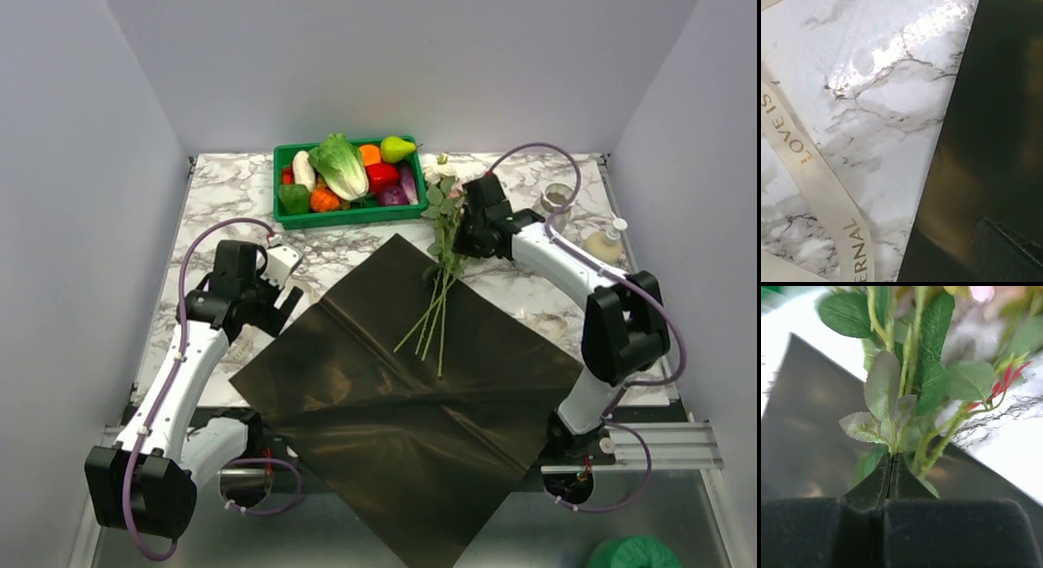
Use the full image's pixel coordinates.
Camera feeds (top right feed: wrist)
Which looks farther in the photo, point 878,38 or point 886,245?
point 886,245

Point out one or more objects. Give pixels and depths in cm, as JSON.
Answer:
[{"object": "cream ribbon", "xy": [783, 122], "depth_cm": 27.0}]

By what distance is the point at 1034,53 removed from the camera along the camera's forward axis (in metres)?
0.24

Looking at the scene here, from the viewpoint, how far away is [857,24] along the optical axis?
25.2cm

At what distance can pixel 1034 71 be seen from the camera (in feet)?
0.79

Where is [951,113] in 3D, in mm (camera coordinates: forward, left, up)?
(251, -27, 15)

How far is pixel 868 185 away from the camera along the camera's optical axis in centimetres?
27.1

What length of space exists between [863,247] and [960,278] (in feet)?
0.21

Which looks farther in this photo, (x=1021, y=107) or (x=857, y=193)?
(x=857, y=193)

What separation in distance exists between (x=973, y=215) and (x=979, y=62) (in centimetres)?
8.9

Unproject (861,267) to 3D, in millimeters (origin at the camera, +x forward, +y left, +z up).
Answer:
(280, 26, -83)

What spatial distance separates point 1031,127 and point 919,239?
0.310ft

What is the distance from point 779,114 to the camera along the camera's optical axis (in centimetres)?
26.9

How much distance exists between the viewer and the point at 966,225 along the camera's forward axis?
26.4cm

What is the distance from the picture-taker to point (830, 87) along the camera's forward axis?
26.2 centimetres

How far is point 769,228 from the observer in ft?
0.95

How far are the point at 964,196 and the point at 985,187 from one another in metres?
0.01
